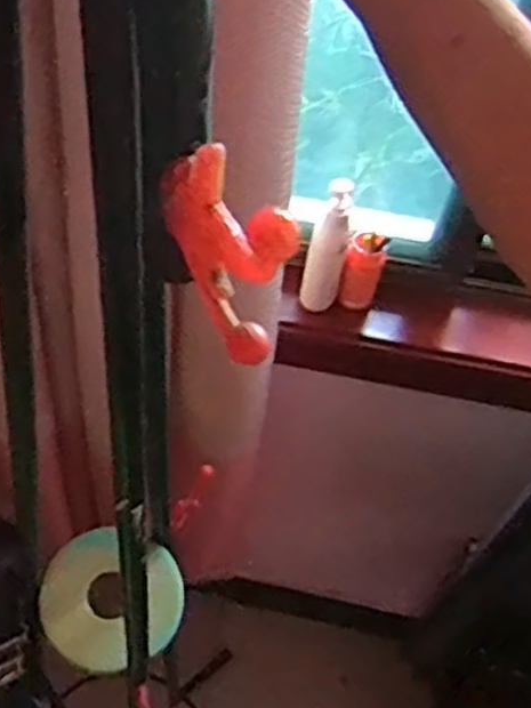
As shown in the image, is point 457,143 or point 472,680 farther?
point 472,680

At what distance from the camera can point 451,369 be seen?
3.818 ft

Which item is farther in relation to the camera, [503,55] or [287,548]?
[287,548]

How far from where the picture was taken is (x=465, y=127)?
0.325m

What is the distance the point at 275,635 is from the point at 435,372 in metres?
1.018

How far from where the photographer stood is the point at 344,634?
1.963 m

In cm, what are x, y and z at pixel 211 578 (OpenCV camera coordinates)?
(-12.2, 49.3, 191.5)

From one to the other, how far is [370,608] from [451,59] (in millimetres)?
1718

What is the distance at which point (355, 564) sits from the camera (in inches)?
71.28

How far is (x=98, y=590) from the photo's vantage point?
78.2 centimetres

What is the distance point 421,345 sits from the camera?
1.158 meters

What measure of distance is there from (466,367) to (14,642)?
2.179 feet

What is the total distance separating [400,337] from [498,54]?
871 mm

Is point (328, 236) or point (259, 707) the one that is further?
point (259, 707)

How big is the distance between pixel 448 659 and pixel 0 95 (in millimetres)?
1180

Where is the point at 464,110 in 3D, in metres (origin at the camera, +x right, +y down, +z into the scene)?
(0.074, -0.092, 0.319)

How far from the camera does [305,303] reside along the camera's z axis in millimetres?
1152

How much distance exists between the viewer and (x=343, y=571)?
1.833 meters

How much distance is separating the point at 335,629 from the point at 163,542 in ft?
4.181

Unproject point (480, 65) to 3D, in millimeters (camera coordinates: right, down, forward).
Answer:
(77, -104, 303)

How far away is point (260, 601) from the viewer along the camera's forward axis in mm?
1979

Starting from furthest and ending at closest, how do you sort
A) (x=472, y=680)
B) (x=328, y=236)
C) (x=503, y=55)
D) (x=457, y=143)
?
(x=472, y=680) → (x=328, y=236) → (x=457, y=143) → (x=503, y=55)

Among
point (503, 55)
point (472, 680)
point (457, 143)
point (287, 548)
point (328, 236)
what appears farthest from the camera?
point (287, 548)
